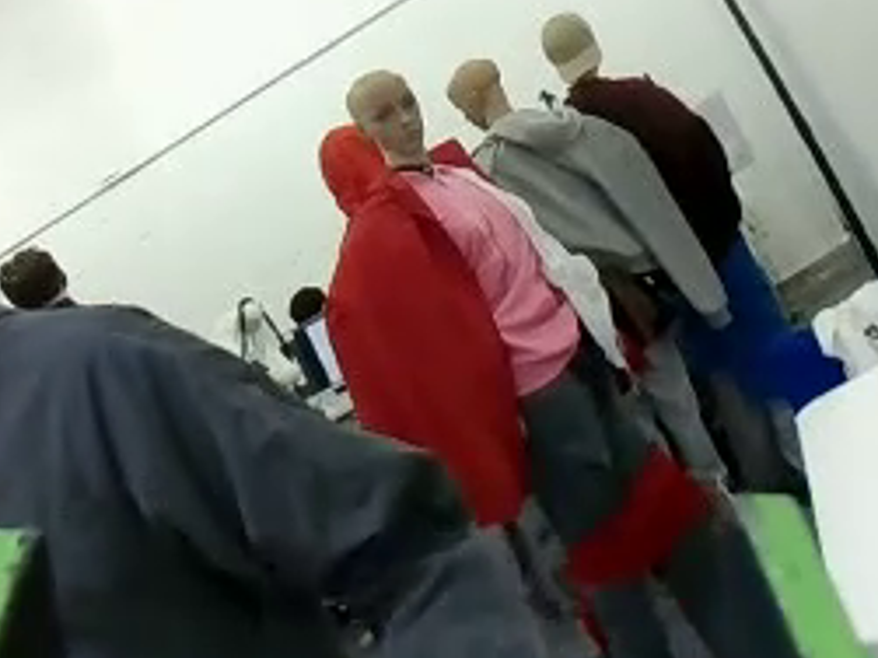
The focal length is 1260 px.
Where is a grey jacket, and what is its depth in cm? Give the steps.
Position in the image: (582, 169)
Edge pixels: (514, 113), (726, 312)
Apparent size = sqrt((726 - 514)**2 + (312 - 113)**2) = 291 px
Physical size ~ 80.9 cm
Depth = focal length * physical size / apparent size = 1260 * 80.9 / 291 = 350.3 cm
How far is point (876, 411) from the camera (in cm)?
145.6
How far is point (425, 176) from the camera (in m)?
2.638
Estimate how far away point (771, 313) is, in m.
3.431
